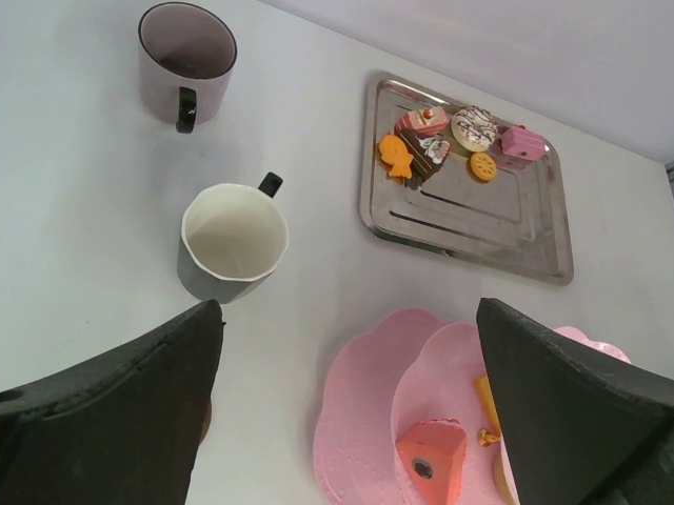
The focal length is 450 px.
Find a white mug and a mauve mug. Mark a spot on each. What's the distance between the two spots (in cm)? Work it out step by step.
White mug: pixel (233, 241), depth ≈ 43.4 cm
Mauve mug: pixel (186, 39), depth ≈ 46.8 cm
Offset across the image ≈ 21.9 cm
Depth offset = 46.8 - 43.4 = 3.4 cm
Total distance = sqrt(offset across the image^2 + depth offset^2) = sqrt(21.9^2 + 3.4^2) = 22.2 cm
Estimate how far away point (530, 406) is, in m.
0.10
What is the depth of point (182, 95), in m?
0.41
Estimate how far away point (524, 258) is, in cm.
64.3
